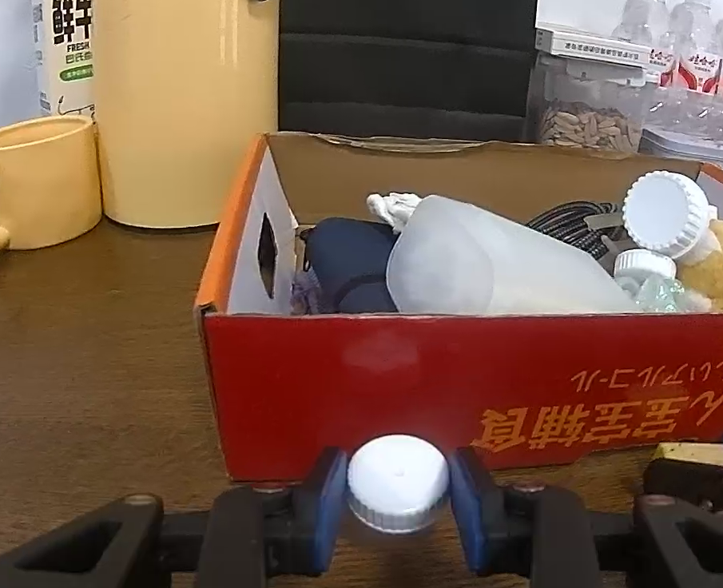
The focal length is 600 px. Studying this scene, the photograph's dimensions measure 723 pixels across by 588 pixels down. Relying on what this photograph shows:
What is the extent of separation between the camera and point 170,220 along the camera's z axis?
1.310 ft

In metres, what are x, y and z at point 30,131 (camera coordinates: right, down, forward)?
(-0.265, -0.130, 0.412)

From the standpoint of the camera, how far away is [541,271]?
0.199 meters

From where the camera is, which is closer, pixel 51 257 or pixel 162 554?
pixel 162 554

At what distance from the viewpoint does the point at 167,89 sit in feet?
1.189

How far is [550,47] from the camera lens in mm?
456

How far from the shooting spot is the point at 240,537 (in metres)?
0.083

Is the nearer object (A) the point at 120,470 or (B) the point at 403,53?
(A) the point at 120,470

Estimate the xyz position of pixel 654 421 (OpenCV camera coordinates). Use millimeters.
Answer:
(112, 48, 205)

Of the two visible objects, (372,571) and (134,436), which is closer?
(372,571)

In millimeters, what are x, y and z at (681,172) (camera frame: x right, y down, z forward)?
(237, -93, 393)

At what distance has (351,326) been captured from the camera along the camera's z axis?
16.9 centimetres

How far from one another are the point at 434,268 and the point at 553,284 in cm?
4.2

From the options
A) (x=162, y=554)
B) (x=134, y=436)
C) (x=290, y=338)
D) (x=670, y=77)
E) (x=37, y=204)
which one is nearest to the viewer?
(x=162, y=554)

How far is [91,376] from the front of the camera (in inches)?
10.11

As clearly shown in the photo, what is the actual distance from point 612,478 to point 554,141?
0.393 metres

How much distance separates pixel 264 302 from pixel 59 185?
22.9 centimetres

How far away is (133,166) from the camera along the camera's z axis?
38.6 cm

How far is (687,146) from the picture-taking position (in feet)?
1.689

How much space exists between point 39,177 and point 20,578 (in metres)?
0.364

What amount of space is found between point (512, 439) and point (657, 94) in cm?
53.1

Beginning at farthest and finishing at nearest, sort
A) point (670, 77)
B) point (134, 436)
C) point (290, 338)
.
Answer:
point (670, 77) → point (134, 436) → point (290, 338)

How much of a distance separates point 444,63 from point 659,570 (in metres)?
0.495
